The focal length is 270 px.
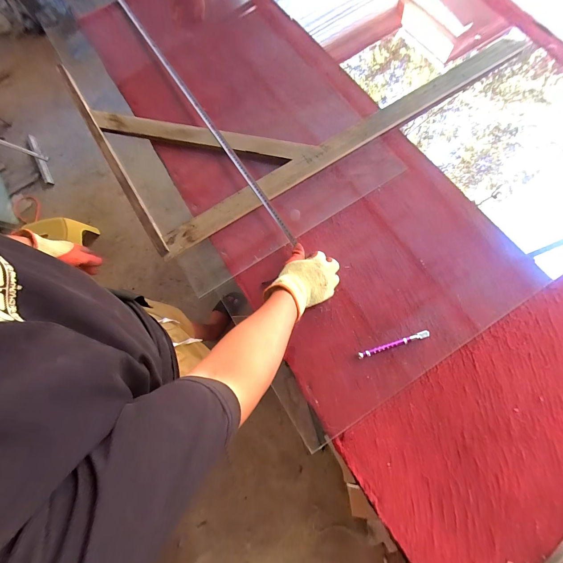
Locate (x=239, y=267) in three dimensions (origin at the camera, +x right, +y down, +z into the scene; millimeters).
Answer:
(-106, -36, 667)

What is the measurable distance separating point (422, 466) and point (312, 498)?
1.007 metres

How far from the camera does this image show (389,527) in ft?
1.699

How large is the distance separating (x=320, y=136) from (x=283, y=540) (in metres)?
1.764

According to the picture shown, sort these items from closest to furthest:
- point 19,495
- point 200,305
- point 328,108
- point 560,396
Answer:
point 19,495 < point 560,396 < point 328,108 < point 200,305

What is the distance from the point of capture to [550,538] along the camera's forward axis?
508mm

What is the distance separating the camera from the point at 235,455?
1.366 m

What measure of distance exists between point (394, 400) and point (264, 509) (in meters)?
1.143

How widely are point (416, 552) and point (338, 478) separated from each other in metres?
0.873

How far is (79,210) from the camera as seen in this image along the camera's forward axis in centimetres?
176.4

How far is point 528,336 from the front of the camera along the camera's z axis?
614 mm

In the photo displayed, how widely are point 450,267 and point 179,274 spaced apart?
1.375 m

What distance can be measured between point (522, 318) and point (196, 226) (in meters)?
0.816

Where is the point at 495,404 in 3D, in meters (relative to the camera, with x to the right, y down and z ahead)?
(0.461, 0.266, 0.574)

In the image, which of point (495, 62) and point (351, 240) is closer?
point (351, 240)

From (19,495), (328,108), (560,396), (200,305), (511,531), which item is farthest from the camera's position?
(200,305)

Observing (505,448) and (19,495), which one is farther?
(505,448)

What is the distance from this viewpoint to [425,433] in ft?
1.837

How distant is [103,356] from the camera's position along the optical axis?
0.852 ft

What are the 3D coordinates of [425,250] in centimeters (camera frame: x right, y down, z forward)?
(36.4, -7.7, 67.2)

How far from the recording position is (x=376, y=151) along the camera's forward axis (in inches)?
28.98

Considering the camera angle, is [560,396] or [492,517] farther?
[560,396]

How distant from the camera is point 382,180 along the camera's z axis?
0.713m
